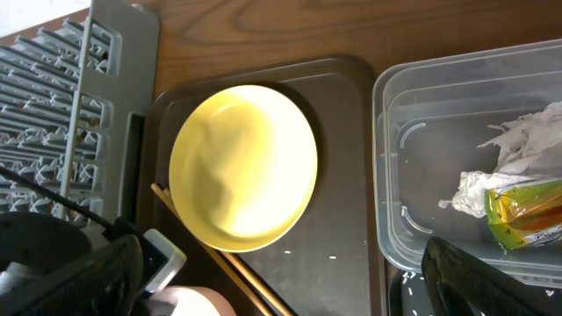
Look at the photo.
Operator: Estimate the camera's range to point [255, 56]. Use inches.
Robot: The depth of point [255, 56] is 14.1 in.
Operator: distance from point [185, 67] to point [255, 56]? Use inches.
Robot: Measured in 3D, the distance from point [185, 67] to point [255, 56] is 4.4 in.
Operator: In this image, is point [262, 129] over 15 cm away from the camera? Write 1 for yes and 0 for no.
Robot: 1
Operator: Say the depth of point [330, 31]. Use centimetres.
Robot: Point [330, 31] lies at roughly 32.5 cm from the camera.
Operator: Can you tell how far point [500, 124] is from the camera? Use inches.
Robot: Relative to the camera, point [500, 124] sits at a depth of 9.6 in.
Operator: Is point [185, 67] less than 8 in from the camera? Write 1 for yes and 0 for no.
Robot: 0
